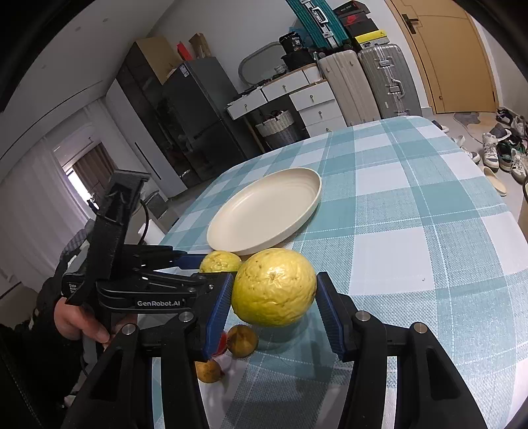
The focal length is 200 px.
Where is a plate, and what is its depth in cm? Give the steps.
Location: (264, 218)
Opposite edges: (213, 249), (319, 175)
Size in pixels = √((319 - 213)² + (249 - 175)²) = 129 px
Real size ≈ 19.1 cm
Depth = focal length × real size / size in pixels = 200 × 19.1 / 129 = 29.6 cm
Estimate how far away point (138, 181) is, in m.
0.12
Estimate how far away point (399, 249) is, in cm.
16.4
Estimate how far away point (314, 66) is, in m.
1.19
